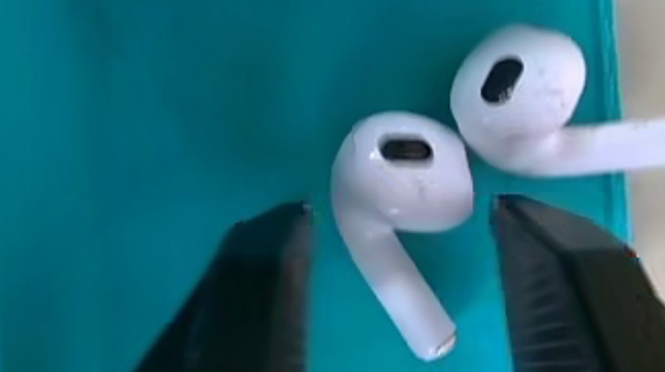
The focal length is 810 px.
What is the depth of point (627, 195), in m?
0.125
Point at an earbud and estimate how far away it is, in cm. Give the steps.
Pixel: (400, 164)
Edge pixels: (403, 113), (403, 338)
Span in pixels = 338 - 113 = 225 px
Actual span: about 3.1 cm
Distance from the camera = focal length * actual span / span in pixels = 810 * 3.1 / 225 = 11.2 cm
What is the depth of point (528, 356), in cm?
8.7
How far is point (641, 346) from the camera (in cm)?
6.7
